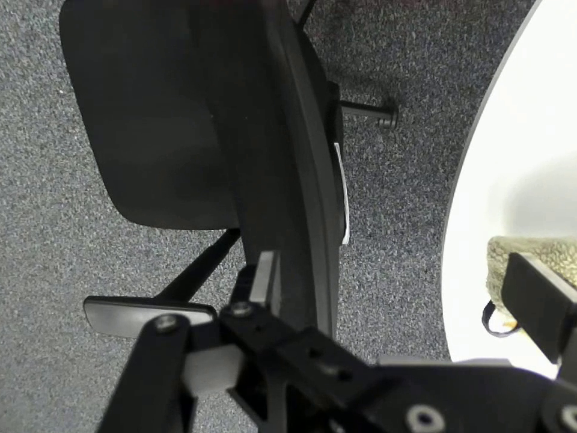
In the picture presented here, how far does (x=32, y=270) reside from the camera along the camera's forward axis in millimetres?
1771

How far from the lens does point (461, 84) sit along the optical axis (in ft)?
3.48

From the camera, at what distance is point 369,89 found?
1.13m

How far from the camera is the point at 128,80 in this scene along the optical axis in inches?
30.68

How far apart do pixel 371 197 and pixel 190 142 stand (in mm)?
644

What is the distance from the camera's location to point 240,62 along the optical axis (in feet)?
0.72

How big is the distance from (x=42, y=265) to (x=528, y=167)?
6.040ft

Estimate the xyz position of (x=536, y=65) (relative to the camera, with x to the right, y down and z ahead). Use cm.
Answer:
(23.6, -14.4, 38.0)

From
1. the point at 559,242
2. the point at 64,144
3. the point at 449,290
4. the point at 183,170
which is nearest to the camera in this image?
the point at 559,242

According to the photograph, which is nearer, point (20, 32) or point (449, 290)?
point (449, 290)

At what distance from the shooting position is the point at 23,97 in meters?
1.40

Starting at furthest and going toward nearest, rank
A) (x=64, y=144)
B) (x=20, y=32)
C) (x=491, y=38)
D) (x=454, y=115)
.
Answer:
(x=64, y=144) → (x=20, y=32) → (x=454, y=115) → (x=491, y=38)

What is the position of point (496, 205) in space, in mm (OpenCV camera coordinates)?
(231, -12, 446)

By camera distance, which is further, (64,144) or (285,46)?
(64,144)

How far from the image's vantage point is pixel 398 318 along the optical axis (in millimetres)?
1438

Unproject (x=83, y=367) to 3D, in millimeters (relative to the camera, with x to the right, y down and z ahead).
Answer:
(-963, 712, 1988)

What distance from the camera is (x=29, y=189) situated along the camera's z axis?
1.57 m

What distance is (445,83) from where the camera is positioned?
3.516 ft

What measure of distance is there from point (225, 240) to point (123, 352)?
125.0 cm

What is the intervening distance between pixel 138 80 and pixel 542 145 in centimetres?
67.3

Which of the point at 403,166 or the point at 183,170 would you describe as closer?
the point at 183,170

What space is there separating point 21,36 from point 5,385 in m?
1.81

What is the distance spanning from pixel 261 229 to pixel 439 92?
993 mm
